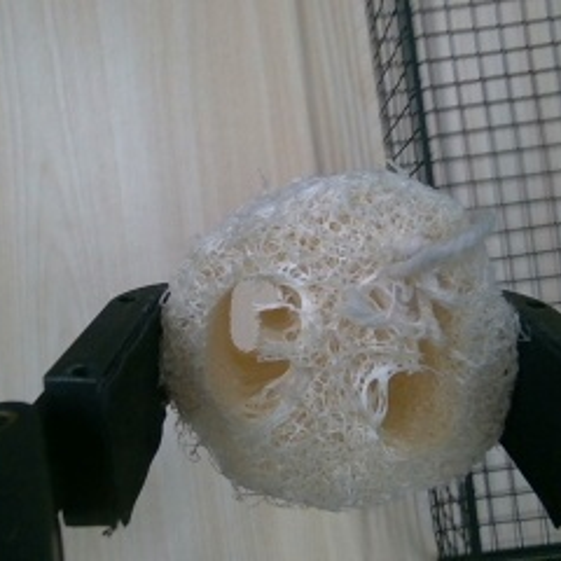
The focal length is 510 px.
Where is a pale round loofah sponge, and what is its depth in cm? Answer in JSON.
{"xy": [340, 321], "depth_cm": 7.0}
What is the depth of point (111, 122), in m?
0.26
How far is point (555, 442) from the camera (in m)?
0.07
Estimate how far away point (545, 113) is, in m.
0.26
